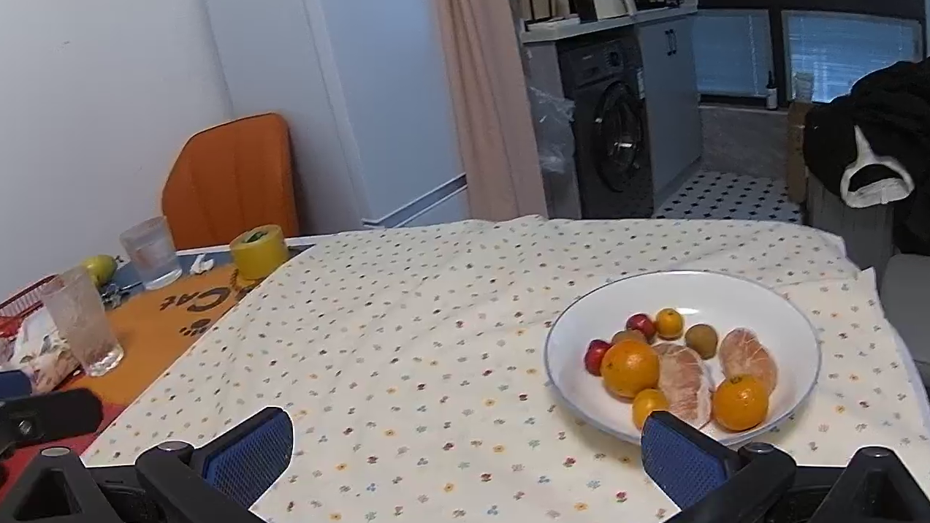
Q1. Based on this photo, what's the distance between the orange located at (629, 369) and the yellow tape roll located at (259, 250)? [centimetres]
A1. 53.9 centimetres.

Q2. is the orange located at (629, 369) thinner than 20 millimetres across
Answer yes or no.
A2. No.

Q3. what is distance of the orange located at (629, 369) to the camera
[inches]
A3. 14.1 inches.

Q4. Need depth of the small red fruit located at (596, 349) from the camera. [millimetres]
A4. 400 millimetres.

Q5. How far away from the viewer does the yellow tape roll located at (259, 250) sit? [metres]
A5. 0.712 metres.

